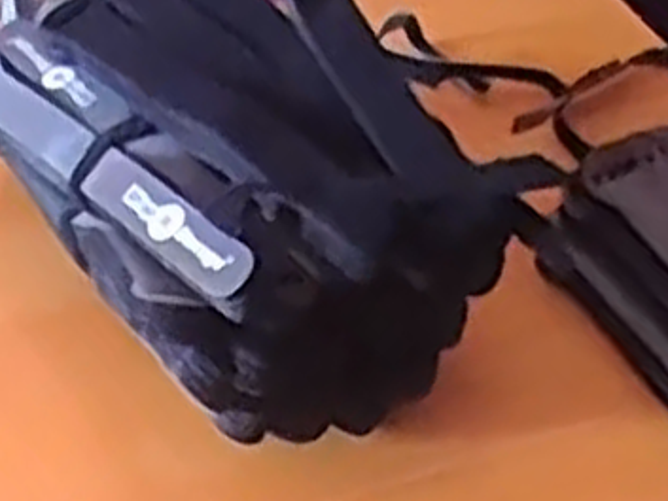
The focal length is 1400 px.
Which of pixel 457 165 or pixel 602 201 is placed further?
pixel 602 201

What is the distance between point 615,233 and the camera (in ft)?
1.793

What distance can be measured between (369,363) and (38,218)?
0.158 meters

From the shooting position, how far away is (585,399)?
0.536 meters

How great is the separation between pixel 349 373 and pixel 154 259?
91mm

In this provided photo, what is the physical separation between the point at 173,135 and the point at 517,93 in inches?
9.11

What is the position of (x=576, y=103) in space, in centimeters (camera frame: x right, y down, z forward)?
(11.2, -6.8, 66.4)

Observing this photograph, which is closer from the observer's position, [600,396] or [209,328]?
[209,328]

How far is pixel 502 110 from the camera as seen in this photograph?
0.676m

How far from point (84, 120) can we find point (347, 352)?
0.435 feet

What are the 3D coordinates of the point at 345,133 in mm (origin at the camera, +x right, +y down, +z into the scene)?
(4, -40, 476)

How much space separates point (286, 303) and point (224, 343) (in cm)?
2.5

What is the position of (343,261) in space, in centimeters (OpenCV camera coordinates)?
(0.3, 0.4, 43.9)

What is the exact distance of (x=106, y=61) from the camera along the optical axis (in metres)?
0.525

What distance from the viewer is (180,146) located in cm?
49.6

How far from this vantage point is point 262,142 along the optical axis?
18.16 inches

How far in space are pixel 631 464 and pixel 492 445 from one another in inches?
2.01

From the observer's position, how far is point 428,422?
52.2 centimetres

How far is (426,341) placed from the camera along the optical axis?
0.514 meters

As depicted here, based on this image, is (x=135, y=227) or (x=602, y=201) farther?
(x=602, y=201)

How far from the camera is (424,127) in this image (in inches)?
18.41
